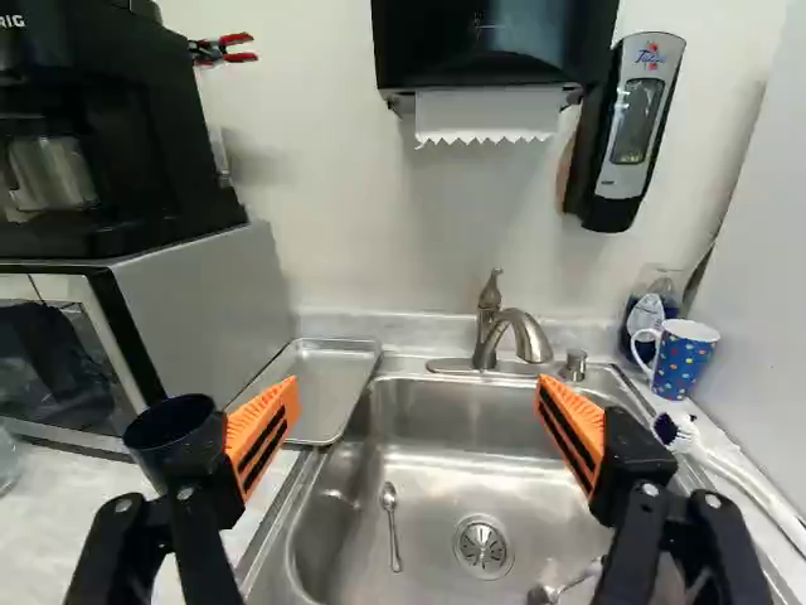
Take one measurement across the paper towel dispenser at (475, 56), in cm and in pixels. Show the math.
Physical size: about 29.4 cm
Endpoints: (375, 56), (610, 56)
Apparent size = 610 - 375 = 235 px
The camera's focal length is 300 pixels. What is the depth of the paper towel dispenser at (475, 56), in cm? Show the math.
Distance from the camera = focal length * physical size / apparent size = 300 * 29.4 / 235 = 37.5 cm
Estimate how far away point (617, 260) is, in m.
0.661
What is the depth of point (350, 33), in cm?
54.3
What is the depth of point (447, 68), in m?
0.379
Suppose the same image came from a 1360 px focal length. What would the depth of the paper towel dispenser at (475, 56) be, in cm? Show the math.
Distance from the camera = focal length * physical size / apparent size = 1360 * 29.4 / 235 = 170.1 cm
